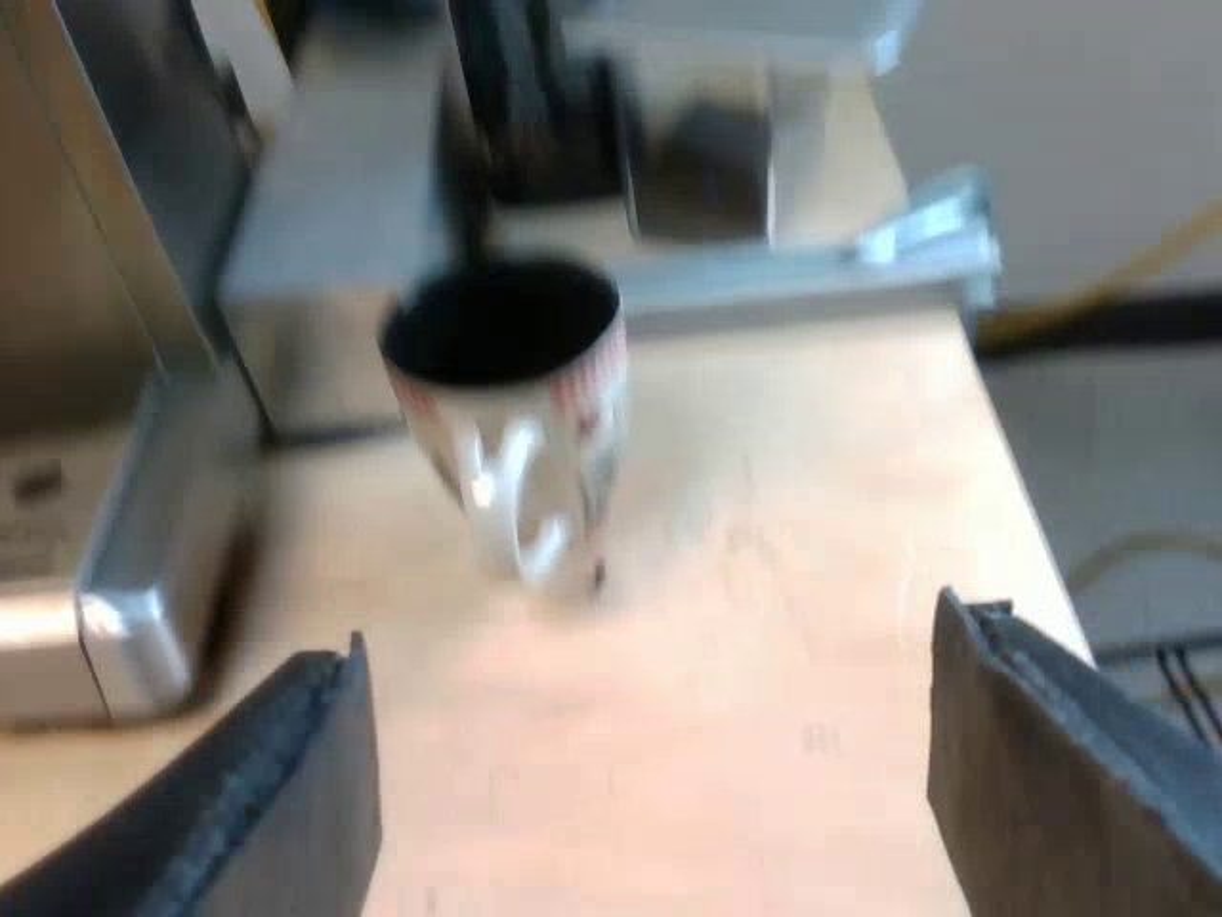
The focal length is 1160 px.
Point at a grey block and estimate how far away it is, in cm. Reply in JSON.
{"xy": [346, 230], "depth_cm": 48.4}
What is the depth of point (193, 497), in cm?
41.6
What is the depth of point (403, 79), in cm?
58.6
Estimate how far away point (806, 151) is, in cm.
61.1
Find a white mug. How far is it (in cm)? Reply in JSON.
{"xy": [518, 402], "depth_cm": 35.9}
